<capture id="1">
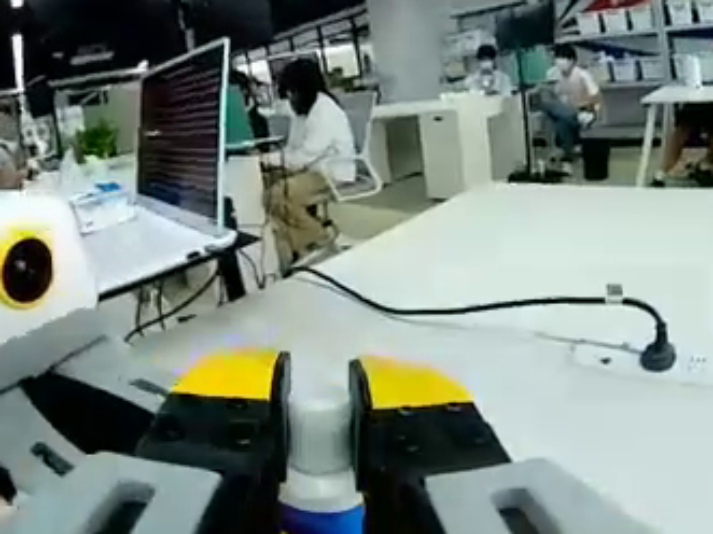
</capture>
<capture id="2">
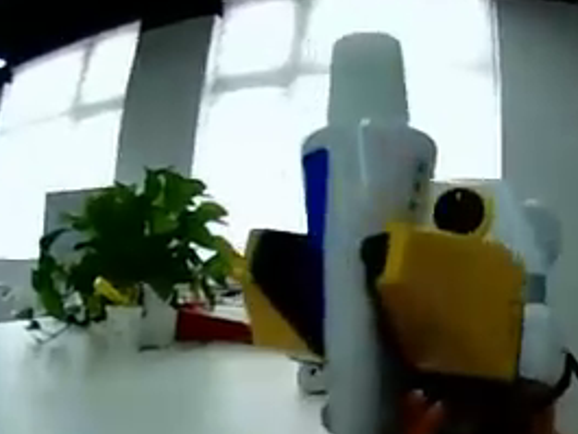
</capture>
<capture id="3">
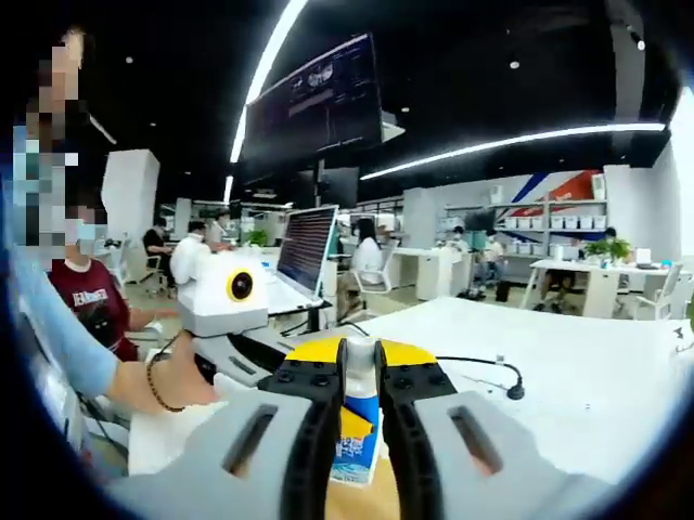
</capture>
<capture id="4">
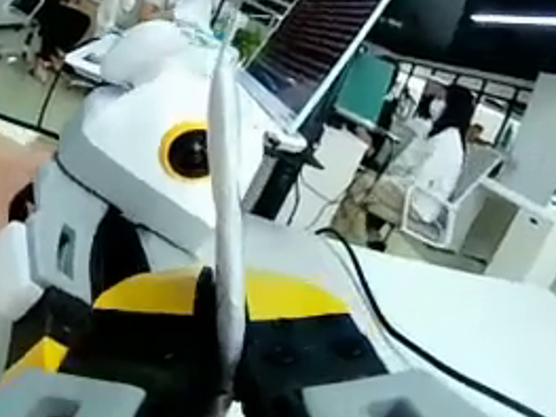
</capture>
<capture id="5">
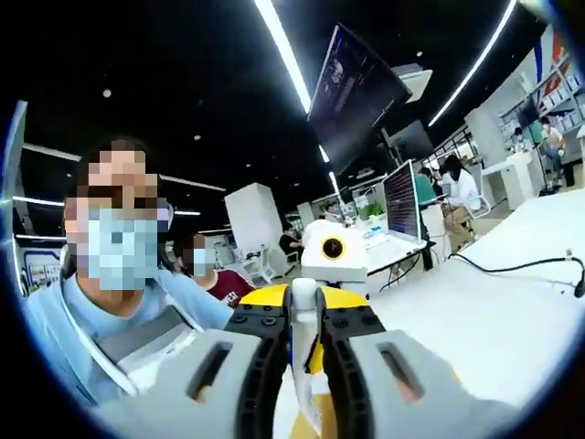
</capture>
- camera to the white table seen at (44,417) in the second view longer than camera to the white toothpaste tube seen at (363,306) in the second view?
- yes
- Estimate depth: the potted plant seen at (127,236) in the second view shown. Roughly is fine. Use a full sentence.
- The potted plant seen at (127,236) in the second view shown appears at a camera distance of 883mm.
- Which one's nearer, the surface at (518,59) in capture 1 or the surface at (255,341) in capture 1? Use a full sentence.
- Between the surface at (518,59) in capture 1 and the surface at (255,341) in capture 1, the one that comes first in depth is the surface at (255,341) in capture 1.
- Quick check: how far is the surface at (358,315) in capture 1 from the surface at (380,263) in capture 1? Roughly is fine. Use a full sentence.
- The surface at (380,263) in capture 1 lies at a distance from the surface at (358,315) in capture 1 of about 166mm.
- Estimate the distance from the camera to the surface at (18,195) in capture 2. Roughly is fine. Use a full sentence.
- Looking through the camera, the surface at (18,195) in capture 2 is about 3344mm away.
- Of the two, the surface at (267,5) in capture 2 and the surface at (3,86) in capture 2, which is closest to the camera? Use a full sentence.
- Measured from the camera, the closer of the surface at (267,5) in capture 2 and the surface at (3,86) in capture 2 is the surface at (267,5) in capture 2.
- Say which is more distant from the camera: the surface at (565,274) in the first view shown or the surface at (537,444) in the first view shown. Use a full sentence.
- From the camera's viewpoint, the farther of the surface at (565,274) in the first view shown and the surface at (537,444) in the first view shown is the surface at (565,274) in the first view shown.
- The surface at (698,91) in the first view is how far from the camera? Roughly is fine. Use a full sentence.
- The distance from the camera to the surface at (698,91) in the first view is 2156mm.
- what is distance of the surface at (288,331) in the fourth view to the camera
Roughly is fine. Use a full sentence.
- The distance from the camera to the surface at (288,331) in the fourth view comes out to 89mm.
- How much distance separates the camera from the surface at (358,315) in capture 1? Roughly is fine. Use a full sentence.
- The surface at (358,315) in capture 1 appears at a camera distance of 591mm.
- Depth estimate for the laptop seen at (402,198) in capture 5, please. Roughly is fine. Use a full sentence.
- The range from the camera to the laptop seen at (402,198) in capture 5 is 604mm.
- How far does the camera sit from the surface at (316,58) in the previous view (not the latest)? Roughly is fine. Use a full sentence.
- Seen from the camera, the surface at (316,58) in the previous view (not the latest) lies at a depth of 518mm.
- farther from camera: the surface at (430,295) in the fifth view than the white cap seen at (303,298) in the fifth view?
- yes
